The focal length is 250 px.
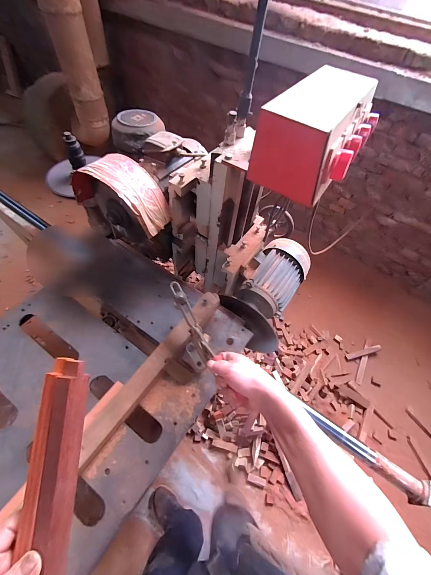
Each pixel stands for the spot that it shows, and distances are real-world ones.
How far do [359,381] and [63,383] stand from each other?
149.9 centimetres

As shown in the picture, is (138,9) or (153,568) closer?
(153,568)

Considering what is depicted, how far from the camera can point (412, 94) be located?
3.685ft

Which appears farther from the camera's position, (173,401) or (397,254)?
(397,254)

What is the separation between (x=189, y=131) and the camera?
2.117 m

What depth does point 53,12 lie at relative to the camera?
131.0 centimetres

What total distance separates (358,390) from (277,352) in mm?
486

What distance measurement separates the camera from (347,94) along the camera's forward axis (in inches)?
18.79

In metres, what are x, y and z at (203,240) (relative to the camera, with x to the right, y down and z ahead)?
(-0.038, -0.147, 0.789)

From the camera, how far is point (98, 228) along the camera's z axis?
1.041 metres

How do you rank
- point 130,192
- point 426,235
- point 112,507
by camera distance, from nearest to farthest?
point 112,507, point 130,192, point 426,235

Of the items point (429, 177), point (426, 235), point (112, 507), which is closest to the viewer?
point (112, 507)

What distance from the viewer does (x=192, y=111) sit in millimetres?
1928

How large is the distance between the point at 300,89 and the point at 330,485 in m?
0.633

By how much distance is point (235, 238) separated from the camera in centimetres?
78.5

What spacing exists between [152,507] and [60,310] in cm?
93.3

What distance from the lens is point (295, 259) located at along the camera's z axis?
0.791 metres

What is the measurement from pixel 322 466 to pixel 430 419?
5.066 ft

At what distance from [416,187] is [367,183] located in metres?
0.236

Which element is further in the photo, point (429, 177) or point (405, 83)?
point (429, 177)

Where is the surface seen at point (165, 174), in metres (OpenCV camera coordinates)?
(-0.136, -0.306, 0.687)

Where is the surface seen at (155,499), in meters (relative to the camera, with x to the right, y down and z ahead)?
(-0.245, 0.864, 1.035)

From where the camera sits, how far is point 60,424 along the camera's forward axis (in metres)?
0.284
